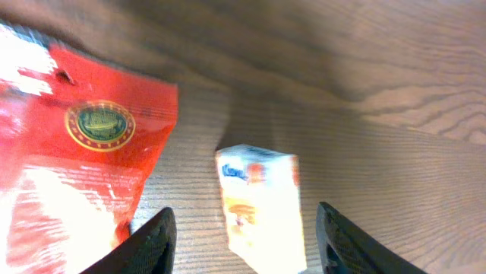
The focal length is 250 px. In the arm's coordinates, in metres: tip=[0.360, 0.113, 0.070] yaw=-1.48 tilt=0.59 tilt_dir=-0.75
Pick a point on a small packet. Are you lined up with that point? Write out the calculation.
Small packet: at (257, 170)
Where the gripper would land: (188, 183)
Error right in the image ≈ 0.023 m
Error up in the image ≈ 0.015 m
Image right, in the arm's axes = (cos(yaw), sin(yaw)) = (cos(-1.48), sin(-1.48)) = (0.091, -0.996)
Image up, in the arm's axes = (-sin(yaw), cos(yaw)) = (0.996, 0.091)
Move = error right · image right + error up · image up = 0.023 · (0.091, -0.996) + 0.015 · (0.996, 0.091) = (0.017, -0.022) m
Goal = tip + move = (0.360, 0.113) + (0.017, -0.022) = (0.377, 0.091) m
Length of the move = √(0.017² + (-0.022)²) = 0.028 m
Lined up (within 0.02 m)? 0.028 ≥ 0.02, so no
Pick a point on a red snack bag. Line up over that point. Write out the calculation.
Red snack bag: at (88, 113)
Where the gripper would land: (188, 183)
Error right in the image ≈ -0.054 m
Error up in the image ≈ 0.044 m
Image right, in the arm's axes = (cos(yaw), sin(yaw)) = (cos(-1.48), sin(-1.48)) = (0.091, -0.996)
Image up, in the arm's axes = (-sin(yaw), cos(yaw)) = (0.996, 0.091)
Move = error right · image right + error up · image up = -0.054 · (0.091, -0.996) + 0.044 · (0.996, 0.091) = (0.039, 0.058) m
Goal = tip + move = (0.360, 0.113) + (0.039, 0.058) = (0.399, 0.171) m
Length of the move = √(0.039² + 0.058²) = 0.070 m
Lined up before moving (within 0.02 m)? 0.070 ≥ 0.02, so no
